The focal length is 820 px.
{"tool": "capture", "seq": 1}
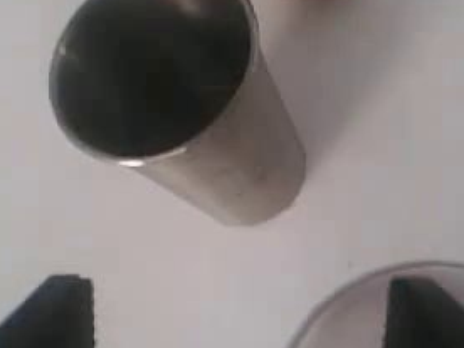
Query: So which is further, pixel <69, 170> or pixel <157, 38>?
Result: pixel <69, 170>
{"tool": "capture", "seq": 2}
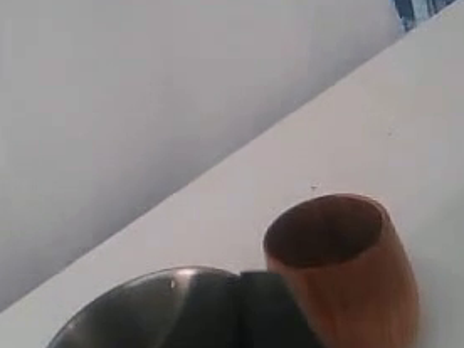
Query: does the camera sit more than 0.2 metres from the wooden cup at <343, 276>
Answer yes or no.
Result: Yes
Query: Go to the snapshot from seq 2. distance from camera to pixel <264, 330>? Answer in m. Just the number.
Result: 0.10
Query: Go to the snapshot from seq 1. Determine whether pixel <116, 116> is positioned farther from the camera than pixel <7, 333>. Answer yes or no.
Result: Yes
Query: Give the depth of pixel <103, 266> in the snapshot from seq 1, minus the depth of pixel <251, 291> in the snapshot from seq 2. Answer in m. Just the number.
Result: 0.34
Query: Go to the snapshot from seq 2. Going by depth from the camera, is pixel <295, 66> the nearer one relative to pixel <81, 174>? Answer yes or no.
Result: No
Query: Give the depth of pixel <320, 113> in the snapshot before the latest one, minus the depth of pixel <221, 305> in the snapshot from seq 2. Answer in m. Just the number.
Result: 0.33
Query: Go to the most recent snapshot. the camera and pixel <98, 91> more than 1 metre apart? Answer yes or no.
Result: No
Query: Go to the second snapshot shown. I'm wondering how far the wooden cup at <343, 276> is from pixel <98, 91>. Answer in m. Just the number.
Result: 0.33
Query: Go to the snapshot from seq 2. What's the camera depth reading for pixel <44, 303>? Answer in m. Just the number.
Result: 0.54
